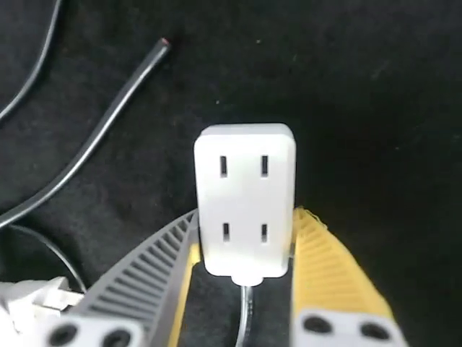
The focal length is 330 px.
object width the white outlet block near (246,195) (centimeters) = 3.1
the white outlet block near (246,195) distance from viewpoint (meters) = 0.104
